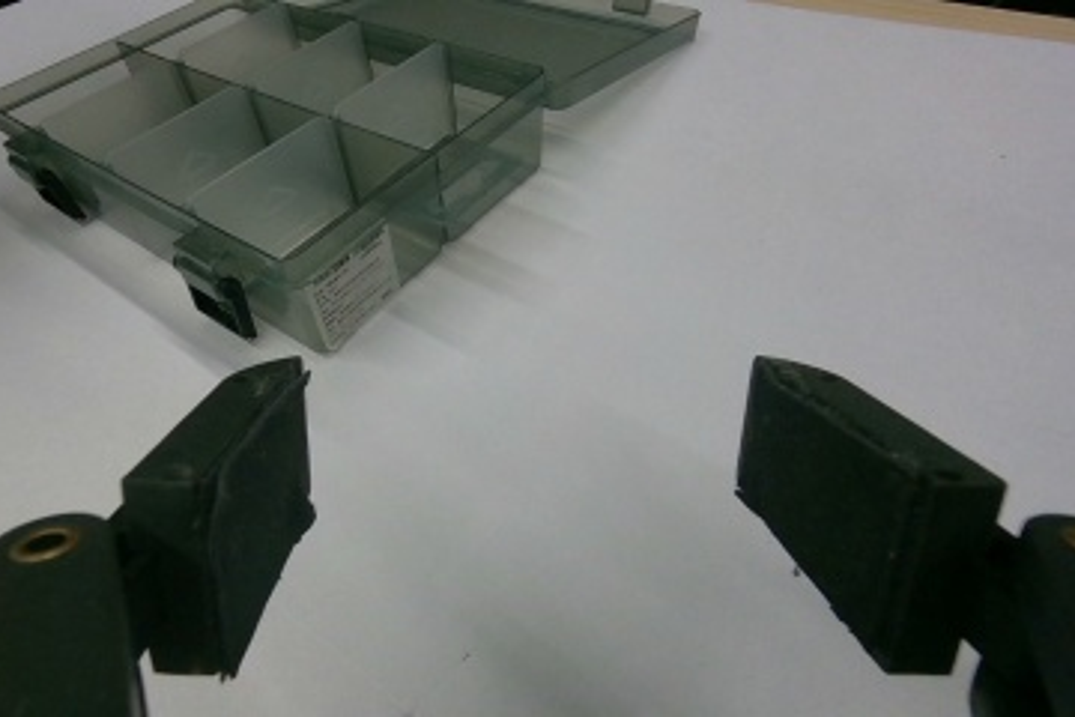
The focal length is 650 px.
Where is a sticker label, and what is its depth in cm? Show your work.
Pixel: (353, 285)
Endpoints: (317, 321), (391, 251)
Size in pixels = sqrt((391 - 317)^2 + (321 - 251)^2) = 102 px
Physical size ≈ 3.4 cm
Depth = focal length * physical size / size in pixels = 650 * 3.4 / 102 = 21.7 cm
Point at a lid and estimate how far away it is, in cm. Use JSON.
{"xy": [589, 37], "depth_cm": 33.7}
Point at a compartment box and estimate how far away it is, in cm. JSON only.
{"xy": [294, 141], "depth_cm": 22.0}
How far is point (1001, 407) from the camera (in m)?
0.175
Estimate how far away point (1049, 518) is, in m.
0.066
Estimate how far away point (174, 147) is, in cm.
23.7
